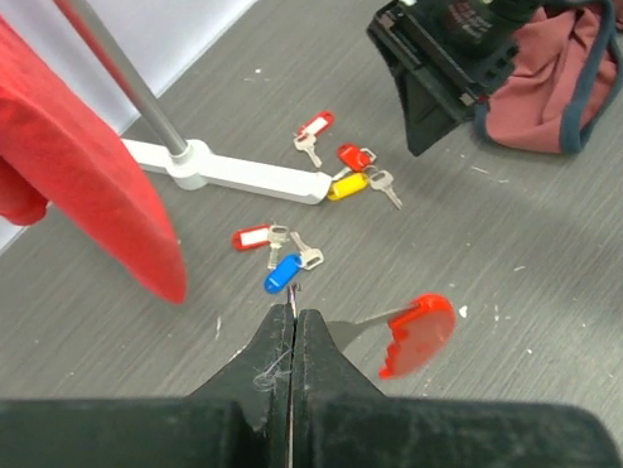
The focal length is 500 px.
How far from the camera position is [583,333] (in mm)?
408

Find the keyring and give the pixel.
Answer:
[418, 334]

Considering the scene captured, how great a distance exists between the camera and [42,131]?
246 mm

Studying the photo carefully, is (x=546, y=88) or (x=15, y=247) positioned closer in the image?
(x=546, y=88)

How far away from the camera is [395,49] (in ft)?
1.224

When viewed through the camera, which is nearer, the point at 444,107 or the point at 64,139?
the point at 64,139

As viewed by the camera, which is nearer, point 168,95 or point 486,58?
point 486,58

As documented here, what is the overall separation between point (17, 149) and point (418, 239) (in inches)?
13.99

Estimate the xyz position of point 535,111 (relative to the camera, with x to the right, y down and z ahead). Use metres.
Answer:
(0.225, -0.123, 0.508)

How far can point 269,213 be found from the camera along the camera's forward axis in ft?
1.811

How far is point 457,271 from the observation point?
46.3cm

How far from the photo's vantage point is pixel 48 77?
0.405 meters

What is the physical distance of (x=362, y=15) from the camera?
66.5cm

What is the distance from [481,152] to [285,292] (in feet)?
0.811

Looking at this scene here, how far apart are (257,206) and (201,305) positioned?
0.422 ft

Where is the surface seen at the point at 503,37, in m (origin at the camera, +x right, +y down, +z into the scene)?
(0.129, -0.132, 0.342)

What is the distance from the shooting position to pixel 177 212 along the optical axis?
58.9 centimetres

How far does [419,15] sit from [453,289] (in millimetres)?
235
